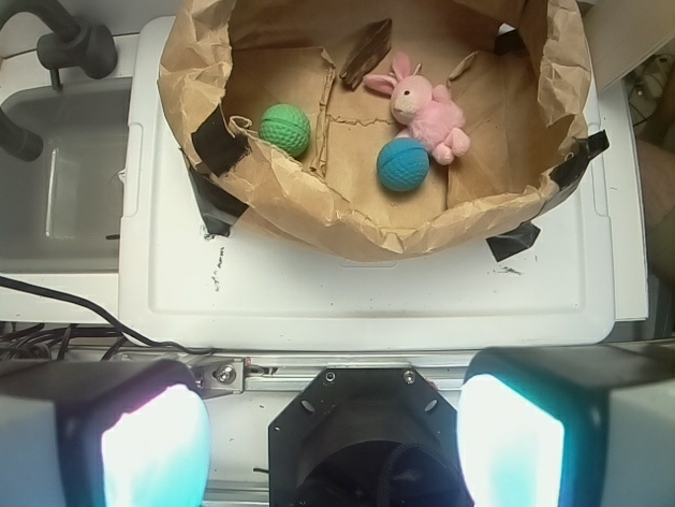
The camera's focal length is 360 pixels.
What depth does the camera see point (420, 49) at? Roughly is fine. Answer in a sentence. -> I'd say 12 inches.
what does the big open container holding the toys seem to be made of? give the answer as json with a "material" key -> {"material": "brown paper"}
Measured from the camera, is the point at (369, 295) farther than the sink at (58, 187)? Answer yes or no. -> No
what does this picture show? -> it's a view from a robot gripper looking down at an open brown paper container holding a pink plush bunny, two textured balls and a small brown item, next to a grey sink.
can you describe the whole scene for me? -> a brown paper bag with its top open is held in place with black tape over a white plastic surface, and inside it are a pink stuffed bunny, a green ball, a blue ball and a small brown object. to the left there's a grey sink with a dark faucet. along the bottom are the robot's gripper fingers, glowing white and bluish, with a black mount between them.
